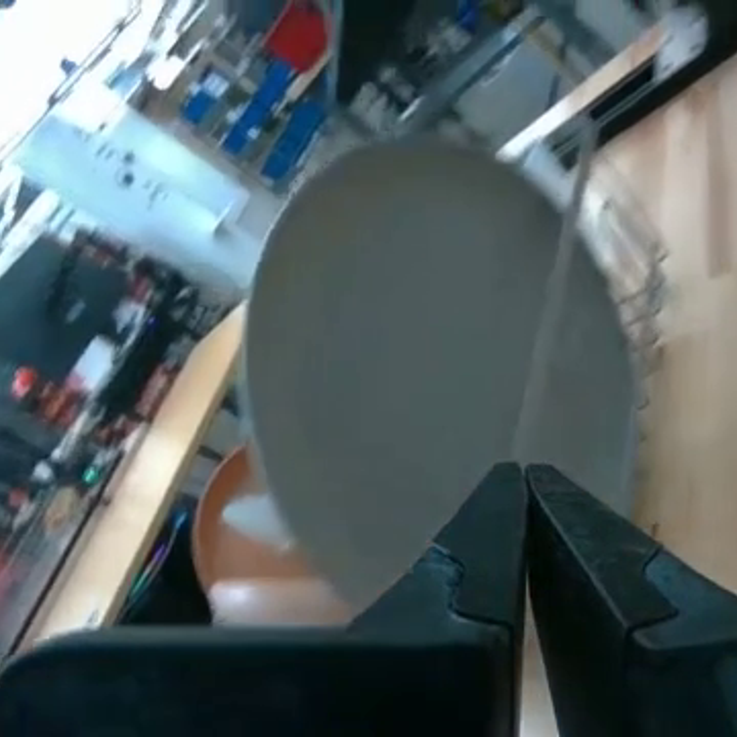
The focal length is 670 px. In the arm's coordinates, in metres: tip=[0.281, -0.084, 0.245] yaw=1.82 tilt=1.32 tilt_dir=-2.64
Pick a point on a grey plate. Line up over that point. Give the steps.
Grey plate: pixel (416, 351)
Spot straight below the gripper: right of the image
Error right in the image ~ -0.114 m
Error up in the image ~ 0.197 m
Image right, in the arm's axes = (cos(yaw), sin(yaw)) = (cos(1.82), sin(1.82)) = (-0.247, 0.969)
Image up, in the arm's axes = (-sin(yaw), cos(yaw)) = (-0.969, -0.247)
Move = error right * image right + error up * image up = -0.114 * (-0.247, 0.969) + 0.197 * (-0.969, -0.247) = (-0.163, -0.159) m
Goal = tip + move = (0.281, -0.084) + (-0.163, -0.159) = (0.118, -0.243) m
Length of the move = sqrt((-0.163)**2 + (-0.159)**2) = 0.228 m
Lined up already (within 0.02 m)? 0.228 >= 0.02, so no
